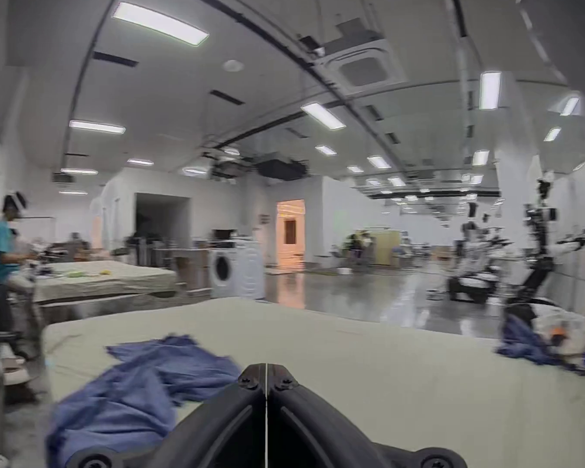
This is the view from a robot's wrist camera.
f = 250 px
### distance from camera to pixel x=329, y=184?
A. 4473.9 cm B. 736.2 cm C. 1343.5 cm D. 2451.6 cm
B

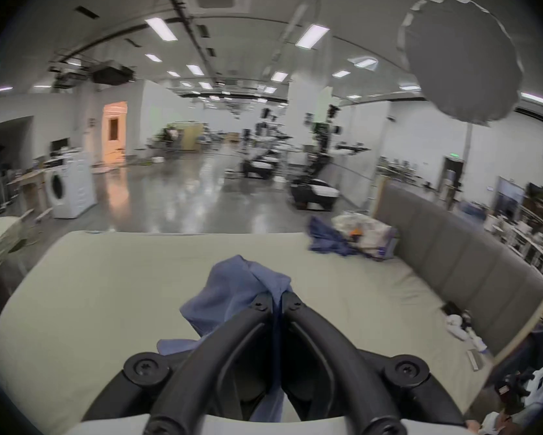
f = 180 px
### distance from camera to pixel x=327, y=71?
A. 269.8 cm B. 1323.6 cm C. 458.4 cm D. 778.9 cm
C

